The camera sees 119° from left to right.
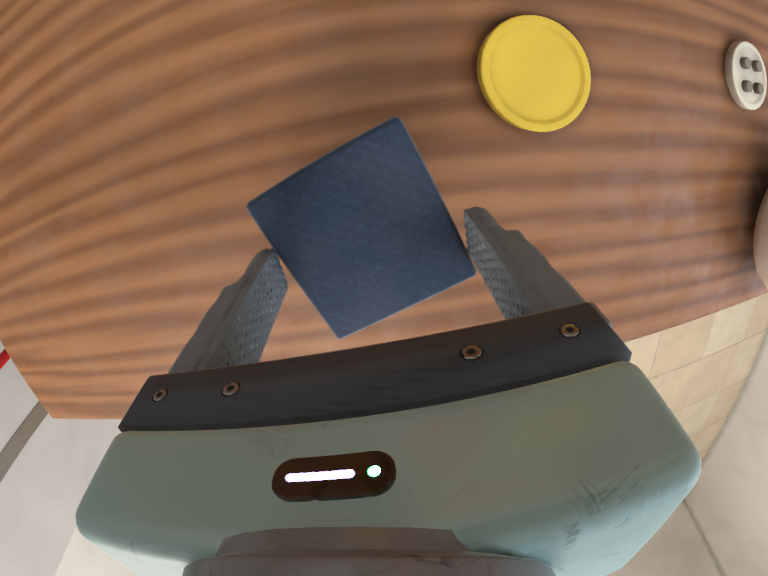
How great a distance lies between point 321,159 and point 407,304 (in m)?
0.086

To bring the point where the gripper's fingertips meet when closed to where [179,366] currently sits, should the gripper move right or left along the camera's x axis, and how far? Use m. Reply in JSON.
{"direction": "left", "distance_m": 0.058}

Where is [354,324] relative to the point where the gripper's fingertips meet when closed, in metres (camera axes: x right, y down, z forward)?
(-0.010, 0.039, 0.014)

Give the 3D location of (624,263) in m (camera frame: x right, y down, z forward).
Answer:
(0.191, -0.019, 0.251)

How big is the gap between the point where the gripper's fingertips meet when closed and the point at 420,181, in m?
0.042

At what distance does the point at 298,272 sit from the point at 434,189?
7.9cm

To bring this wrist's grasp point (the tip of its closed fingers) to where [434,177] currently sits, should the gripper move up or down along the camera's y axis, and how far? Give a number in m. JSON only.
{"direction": "up", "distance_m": 0.049}

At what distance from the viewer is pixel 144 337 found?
10.74 inches

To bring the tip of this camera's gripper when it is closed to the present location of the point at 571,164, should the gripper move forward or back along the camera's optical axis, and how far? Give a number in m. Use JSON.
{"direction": "forward", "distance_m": 0.032}

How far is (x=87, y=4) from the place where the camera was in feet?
0.477

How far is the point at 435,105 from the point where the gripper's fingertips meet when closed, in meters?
0.098

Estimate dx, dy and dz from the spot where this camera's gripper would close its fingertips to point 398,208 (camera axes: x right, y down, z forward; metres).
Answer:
(0.013, -0.018, -0.015)

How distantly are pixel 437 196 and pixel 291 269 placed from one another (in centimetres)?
8.0

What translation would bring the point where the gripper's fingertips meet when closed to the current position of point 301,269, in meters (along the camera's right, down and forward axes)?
(-0.035, 0.010, -0.002)

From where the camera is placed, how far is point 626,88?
189mm

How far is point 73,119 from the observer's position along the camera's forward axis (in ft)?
0.607

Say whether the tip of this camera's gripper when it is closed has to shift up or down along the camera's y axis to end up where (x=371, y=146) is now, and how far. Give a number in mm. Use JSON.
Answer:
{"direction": "up", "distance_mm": 43}

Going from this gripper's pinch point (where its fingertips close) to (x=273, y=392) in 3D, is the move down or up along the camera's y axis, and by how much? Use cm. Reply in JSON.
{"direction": "down", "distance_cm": 4.0}

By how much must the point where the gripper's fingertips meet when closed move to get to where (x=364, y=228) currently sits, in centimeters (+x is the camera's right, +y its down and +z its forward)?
(-0.3, -0.9, -1.1)

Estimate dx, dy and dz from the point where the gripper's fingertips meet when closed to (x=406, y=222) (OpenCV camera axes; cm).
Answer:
(1.7, -1.1, -1.2)
